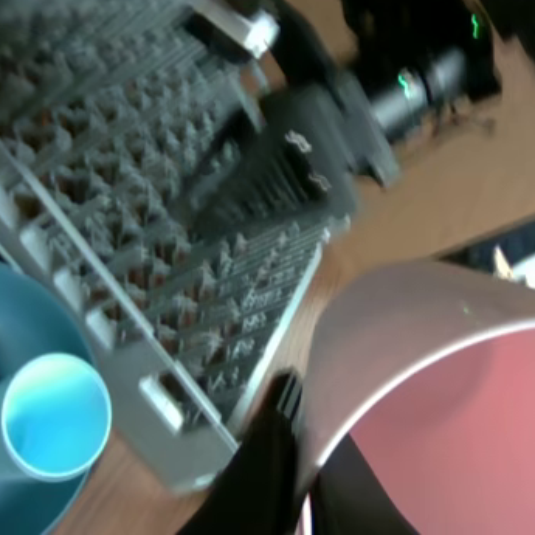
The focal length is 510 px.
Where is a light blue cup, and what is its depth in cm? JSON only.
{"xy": [33, 428], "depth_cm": 36.4}
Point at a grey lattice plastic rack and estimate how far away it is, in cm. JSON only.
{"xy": [33, 90], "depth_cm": 49.0}
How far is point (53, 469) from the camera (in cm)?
31.2
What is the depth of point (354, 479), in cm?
6.6
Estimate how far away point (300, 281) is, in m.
0.705
